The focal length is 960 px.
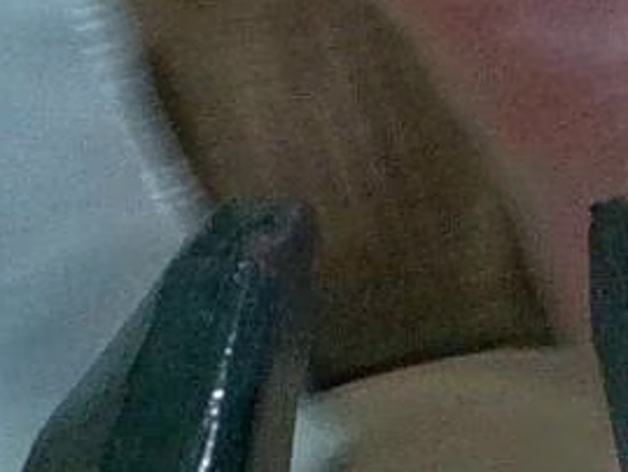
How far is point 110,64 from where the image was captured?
567 mm

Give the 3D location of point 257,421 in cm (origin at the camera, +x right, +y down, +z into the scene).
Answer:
(-0.4, 1.3, 6.8)

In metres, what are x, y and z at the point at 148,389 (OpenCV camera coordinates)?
(-0.011, 0.011, 0.069)

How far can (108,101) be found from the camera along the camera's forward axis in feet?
1.827

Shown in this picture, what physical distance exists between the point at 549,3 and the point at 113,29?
37.3 cm

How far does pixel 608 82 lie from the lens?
0.277 meters

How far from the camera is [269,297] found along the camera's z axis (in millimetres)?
77

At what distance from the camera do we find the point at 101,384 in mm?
71

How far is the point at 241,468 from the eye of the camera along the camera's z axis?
65 mm

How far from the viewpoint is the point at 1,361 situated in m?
0.501

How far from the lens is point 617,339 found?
9.7 cm

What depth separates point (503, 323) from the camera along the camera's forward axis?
796mm

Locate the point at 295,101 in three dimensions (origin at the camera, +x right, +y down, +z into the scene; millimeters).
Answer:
(-14, -102, 724)

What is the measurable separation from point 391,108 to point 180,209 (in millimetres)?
215
